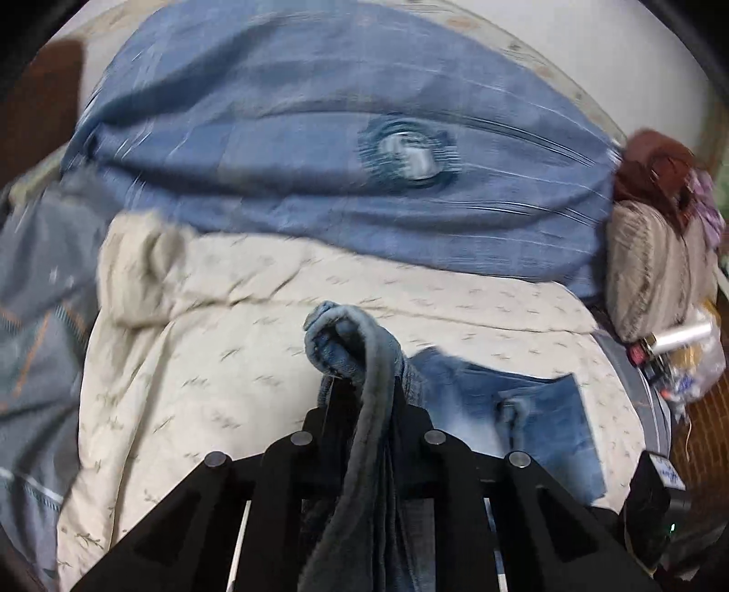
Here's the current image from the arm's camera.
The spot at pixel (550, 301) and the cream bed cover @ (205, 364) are 55 cm apart.
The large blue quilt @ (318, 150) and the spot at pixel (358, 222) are 12 cm apart.
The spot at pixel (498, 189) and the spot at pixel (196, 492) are 50 cm apart.
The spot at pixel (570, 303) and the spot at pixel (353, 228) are 44 cm apart.
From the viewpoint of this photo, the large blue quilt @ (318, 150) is 32 cm away.
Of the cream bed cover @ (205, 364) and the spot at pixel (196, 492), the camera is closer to the spot at pixel (196, 492).
